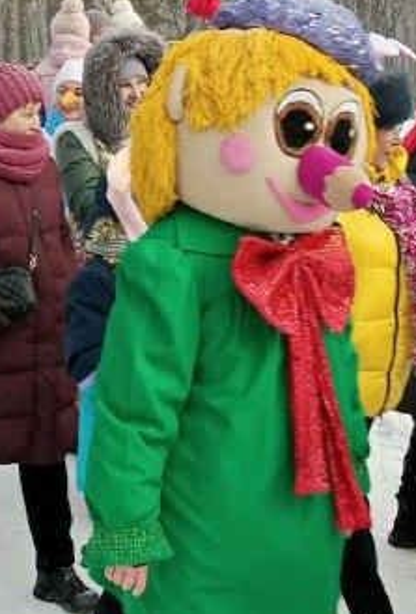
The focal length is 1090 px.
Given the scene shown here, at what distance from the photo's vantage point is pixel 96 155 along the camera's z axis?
4.20 metres

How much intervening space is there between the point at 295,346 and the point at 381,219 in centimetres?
137

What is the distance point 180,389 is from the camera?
2086mm

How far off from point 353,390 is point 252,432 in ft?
1.04

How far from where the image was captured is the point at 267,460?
2.15m

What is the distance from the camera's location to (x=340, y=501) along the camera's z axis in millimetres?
2220

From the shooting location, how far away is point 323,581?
2.23 meters

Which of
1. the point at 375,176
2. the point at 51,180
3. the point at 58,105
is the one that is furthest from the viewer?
the point at 58,105

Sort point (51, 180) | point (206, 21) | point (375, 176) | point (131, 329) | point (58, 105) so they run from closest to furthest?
point (131, 329) < point (206, 21) < point (375, 176) < point (51, 180) < point (58, 105)

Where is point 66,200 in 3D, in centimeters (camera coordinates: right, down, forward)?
(-54, -41, 420)

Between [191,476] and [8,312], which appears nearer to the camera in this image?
[191,476]

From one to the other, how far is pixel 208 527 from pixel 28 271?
190 centimetres

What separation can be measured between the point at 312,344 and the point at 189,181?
1.33ft

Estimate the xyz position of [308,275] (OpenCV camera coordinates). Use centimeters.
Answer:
(20, -6, 218)

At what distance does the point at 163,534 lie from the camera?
2.11 meters

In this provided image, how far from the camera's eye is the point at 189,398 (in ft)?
7.07

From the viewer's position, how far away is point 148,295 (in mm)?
2092

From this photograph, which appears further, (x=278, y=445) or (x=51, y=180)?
(x=51, y=180)

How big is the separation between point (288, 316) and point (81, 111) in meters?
3.35

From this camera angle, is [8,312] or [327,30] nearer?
[327,30]

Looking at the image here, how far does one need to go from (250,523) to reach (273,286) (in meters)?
0.46

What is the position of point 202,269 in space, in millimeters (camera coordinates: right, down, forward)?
(-11, -74, 2135)

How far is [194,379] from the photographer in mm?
2159
